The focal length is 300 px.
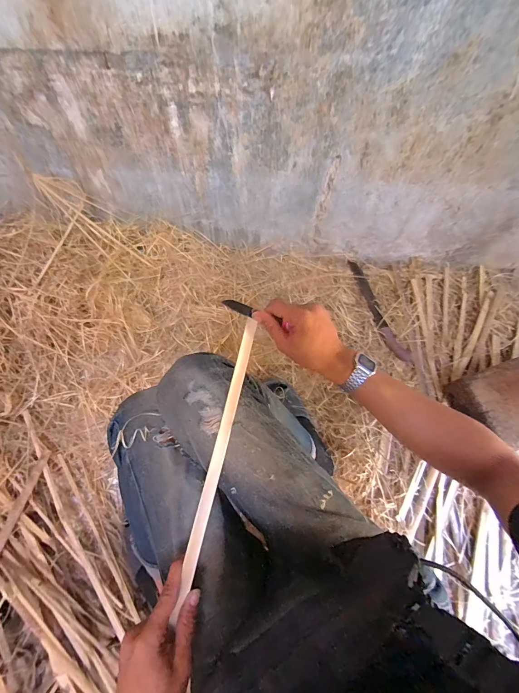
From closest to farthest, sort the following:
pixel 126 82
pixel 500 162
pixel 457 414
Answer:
pixel 457 414, pixel 126 82, pixel 500 162

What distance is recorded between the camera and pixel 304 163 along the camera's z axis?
0.829 m

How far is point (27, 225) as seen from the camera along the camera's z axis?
2.843 ft

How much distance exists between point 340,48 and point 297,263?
551mm

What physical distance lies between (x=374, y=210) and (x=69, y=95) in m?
0.852

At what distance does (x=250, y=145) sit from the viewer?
0.793 meters

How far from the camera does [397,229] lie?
101.1 centimetres

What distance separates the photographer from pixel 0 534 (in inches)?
27.37

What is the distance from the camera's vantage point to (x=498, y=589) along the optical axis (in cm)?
70.7

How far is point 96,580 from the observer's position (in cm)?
68.8

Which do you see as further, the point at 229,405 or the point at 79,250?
the point at 79,250

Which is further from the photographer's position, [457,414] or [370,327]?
[370,327]

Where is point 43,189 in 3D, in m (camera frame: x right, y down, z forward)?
(-0.574, -0.417, 0.809)

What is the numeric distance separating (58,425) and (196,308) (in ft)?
1.679

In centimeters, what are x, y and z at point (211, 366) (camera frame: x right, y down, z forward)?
(-7.1, 2.9, 44.4)

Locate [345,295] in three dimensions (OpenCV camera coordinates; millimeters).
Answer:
(300, -177, 1066)

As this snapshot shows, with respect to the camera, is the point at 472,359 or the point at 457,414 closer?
the point at 457,414

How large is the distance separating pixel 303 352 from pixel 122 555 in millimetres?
682

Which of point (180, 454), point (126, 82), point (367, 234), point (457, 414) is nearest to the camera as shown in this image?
point (457, 414)

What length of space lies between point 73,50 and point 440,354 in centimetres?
118.0

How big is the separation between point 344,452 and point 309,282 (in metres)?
0.559

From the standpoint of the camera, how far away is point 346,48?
624 mm

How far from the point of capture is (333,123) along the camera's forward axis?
73.8 cm
